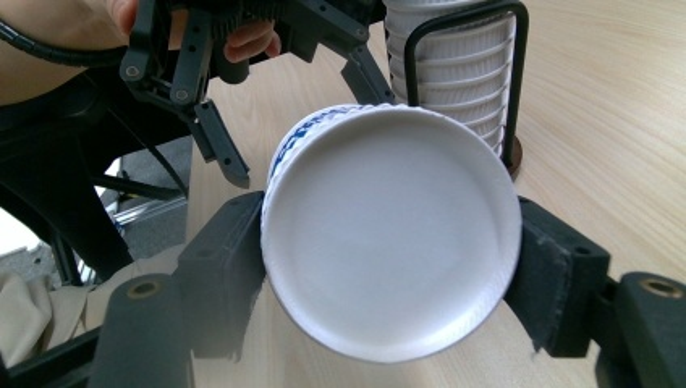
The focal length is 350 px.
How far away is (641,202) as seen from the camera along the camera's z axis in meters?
0.22

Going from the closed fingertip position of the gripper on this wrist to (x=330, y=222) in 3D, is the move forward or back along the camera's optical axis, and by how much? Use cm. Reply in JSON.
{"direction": "back", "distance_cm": 3.4}

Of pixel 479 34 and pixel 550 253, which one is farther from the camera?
pixel 479 34

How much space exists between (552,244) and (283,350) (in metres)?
0.18

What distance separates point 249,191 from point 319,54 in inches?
11.30

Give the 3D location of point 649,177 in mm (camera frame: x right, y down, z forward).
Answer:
(209, -11, 237)

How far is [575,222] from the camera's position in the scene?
22.5 centimetres

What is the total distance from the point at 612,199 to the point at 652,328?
222 mm

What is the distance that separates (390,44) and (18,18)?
9.12 inches

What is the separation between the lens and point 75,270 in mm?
1181

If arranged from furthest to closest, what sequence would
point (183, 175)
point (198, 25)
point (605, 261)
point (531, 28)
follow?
1. point (183, 175)
2. point (531, 28)
3. point (198, 25)
4. point (605, 261)

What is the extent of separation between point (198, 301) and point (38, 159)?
18.06 inches

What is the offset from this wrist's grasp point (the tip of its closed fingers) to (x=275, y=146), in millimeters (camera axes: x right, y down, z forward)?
(-78, -55, 254)

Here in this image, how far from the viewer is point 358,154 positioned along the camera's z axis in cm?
7.6

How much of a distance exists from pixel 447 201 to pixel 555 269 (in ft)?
0.08

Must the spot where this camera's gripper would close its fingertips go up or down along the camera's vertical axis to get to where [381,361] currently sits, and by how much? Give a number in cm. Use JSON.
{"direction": "down", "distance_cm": 3.0}

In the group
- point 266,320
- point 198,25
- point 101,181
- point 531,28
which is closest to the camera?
point 198,25

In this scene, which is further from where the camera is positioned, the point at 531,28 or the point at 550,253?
the point at 531,28

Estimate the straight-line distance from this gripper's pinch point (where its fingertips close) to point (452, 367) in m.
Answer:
0.12

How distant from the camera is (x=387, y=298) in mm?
81

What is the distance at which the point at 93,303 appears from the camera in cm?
34.7

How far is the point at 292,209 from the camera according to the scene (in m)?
0.08

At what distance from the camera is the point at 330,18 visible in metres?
0.18

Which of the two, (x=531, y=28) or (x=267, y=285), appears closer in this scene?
(x=267, y=285)

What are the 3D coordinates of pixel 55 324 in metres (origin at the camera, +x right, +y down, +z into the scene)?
(-0.258, 0.118, 0.314)

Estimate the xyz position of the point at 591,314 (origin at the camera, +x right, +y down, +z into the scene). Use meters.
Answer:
(0.049, 0.024, 0.069)

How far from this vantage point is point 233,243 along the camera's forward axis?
0.245ft
